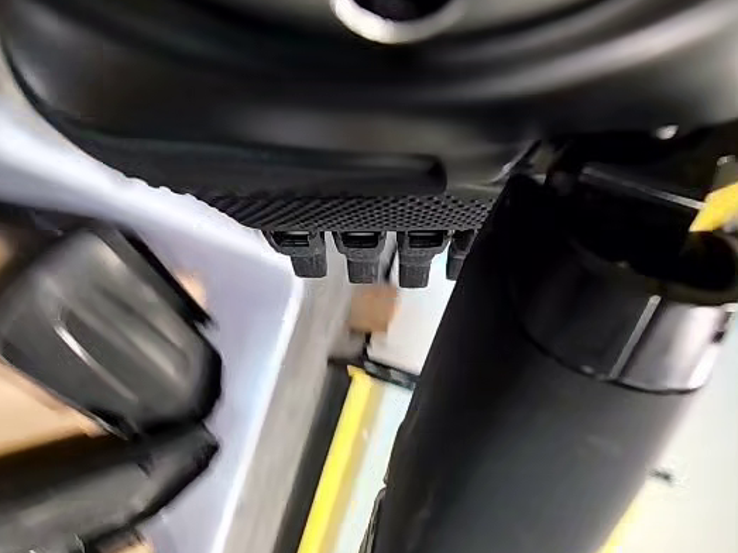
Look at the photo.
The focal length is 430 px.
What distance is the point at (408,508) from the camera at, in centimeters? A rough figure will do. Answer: approx. 7 cm
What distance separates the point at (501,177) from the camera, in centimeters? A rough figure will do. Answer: approx. 6 cm
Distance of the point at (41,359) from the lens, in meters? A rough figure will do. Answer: approx. 0.34 m
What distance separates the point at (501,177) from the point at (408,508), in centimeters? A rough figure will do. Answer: approx. 6 cm
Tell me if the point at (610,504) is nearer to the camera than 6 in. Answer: yes
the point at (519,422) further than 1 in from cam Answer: yes
